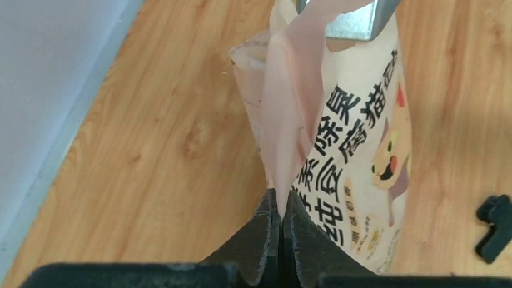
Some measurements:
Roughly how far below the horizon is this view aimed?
67 deg
